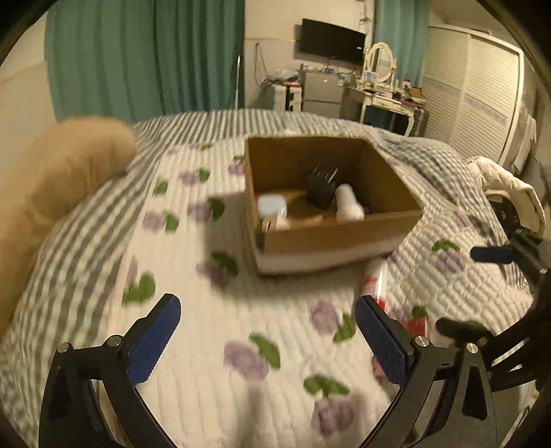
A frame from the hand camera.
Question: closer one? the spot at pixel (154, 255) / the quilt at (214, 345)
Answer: The quilt at (214, 345).

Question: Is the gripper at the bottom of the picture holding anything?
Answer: It doesn't seem to be, as its two black fingers are spread wide with only the bedding showing between them.

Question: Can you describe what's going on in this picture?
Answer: This looks like a bedroom, with a brown cardboard box of small items sitting on a bed covered in floral bedding. Black robot grippers reach in from the bottom and right, near some red and white items beside the box. Behind the bed are green curtains, a dark screen and a small white table with a mirror.

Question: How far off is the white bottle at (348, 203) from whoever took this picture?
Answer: Approximately 28.6 centimetres.

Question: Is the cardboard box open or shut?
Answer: It's open at the top, so some of what's inside can be seen.

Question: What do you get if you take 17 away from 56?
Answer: You get 39.

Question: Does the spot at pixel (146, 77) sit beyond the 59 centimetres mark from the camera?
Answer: Yes.

